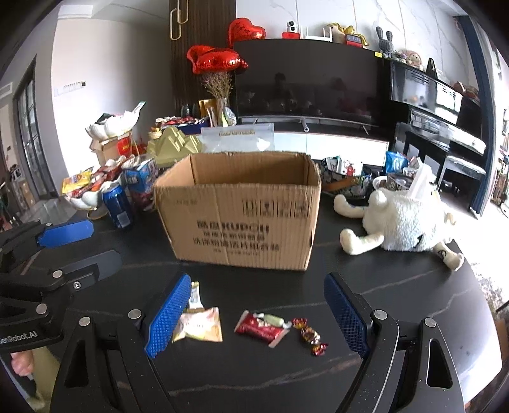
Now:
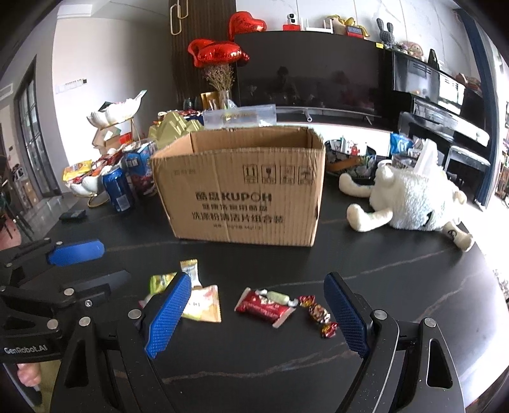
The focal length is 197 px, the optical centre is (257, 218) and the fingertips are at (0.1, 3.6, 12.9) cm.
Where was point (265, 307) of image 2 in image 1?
[262, 329]
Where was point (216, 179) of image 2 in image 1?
[217, 210]
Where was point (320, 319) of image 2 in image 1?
[310, 340]
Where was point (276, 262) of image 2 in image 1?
[272, 285]
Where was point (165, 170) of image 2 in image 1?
[168, 199]
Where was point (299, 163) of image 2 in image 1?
[296, 199]
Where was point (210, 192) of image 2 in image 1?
[211, 221]
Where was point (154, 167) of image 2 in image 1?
[156, 194]
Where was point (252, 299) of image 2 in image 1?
[250, 321]
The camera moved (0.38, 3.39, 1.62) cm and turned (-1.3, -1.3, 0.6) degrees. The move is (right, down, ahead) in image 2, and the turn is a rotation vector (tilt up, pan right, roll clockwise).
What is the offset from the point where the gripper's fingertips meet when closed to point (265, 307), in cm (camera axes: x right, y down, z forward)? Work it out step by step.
Match in image 1: (262, 329)
Lens distortion: too large to triangulate
Estimated depth ≈ 20.4 cm
Right of the camera ≈ 0.9 cm
Down from the camera ≈ 9.9 cm
Offset = (right, down, depth) - fingertips = (0.9, 9.9, 20.4) - (0.1, 3.6, 12.9) = (0.8, 6.3, 7.5) cm
Would closing now pinch that exact spot? no
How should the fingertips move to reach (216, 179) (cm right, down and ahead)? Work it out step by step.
Match in image 1: (217, 210)
Lens distortion: too large to triangulate
Estimated depth ≈ 23.5 cm
Right of the camera ≈ -5.0 cm
Down from the camera ≈ -4.9 cm
Offset = (right, down, depth) - fingertips = (-5.0, -4.9, 23.5) - (0.1, 3.6, 12.9) = (-5.1, -8.5, 10.6) cm
Would closing now pinch that exact spot? no
